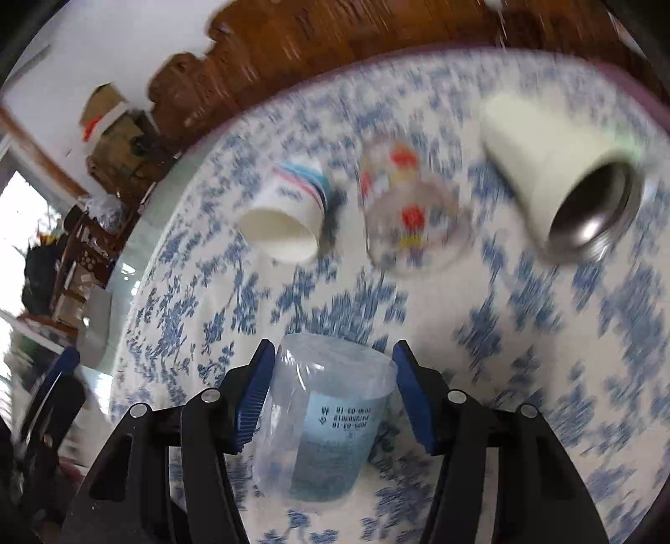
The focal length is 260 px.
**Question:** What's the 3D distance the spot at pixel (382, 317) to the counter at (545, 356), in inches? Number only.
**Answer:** 4.4

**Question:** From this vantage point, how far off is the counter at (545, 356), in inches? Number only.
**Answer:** 4.3

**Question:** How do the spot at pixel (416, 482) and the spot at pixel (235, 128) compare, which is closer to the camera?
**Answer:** spot at pixel (416, 482)

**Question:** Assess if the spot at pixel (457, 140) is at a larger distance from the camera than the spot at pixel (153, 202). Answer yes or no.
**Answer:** No

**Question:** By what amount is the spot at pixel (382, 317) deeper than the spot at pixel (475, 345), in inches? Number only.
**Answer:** 1.4

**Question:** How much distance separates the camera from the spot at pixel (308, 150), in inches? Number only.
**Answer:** 12.9

